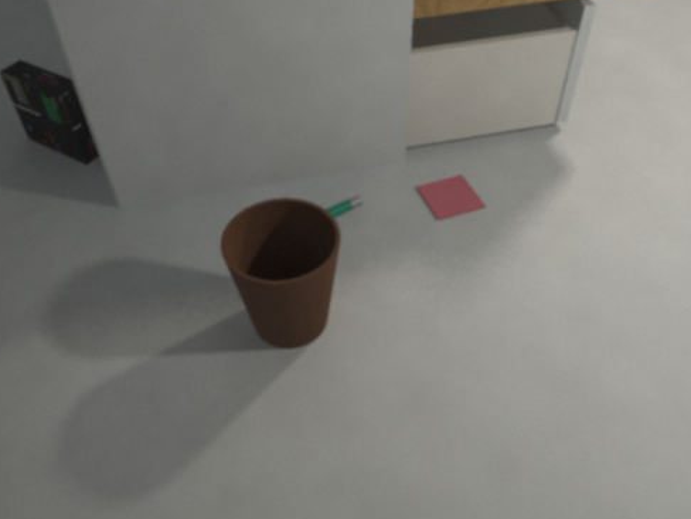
### Give the depth of the box at pixel (50, 111) relative to the camera.
A) 12.6 inches
B) 25.1 inches
C) 50.2 inches
D) 100.1 inches
B

### Give the depth of point (327, 237) relative to the camera.
A) 19.3 inches
B) 80.1 inches
C) 39.4 inches
A

### Give the depth of the cup at pixel (282, 255) relative to the camera.
A) 10.5 inches
B) 40.9 inches
C) 20.7 inches
C

